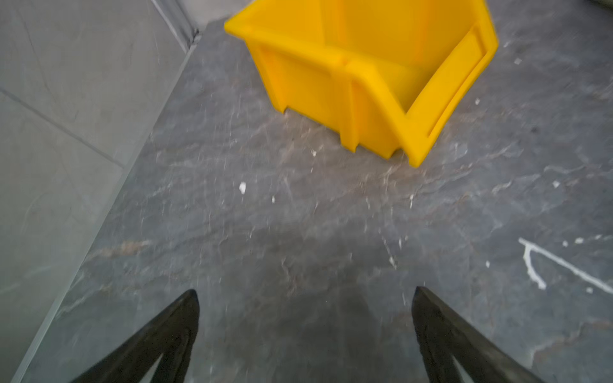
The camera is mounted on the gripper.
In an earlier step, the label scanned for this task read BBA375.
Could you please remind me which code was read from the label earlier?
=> The code read from the label earlier was BBA375.
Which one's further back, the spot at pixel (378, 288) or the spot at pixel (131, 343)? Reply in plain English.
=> Between the spot at pixel (131, 343) and the spot at pixel (378, 288), the one that lies farther from the camera is the spot at pixel (378, 288).
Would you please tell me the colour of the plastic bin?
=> The plastic bin is bright yellow.
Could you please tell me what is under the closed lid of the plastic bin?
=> The plastic bin actually has no closed lid, as it is open.
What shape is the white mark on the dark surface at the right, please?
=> The white mark is bent like a hook or a narrow V.
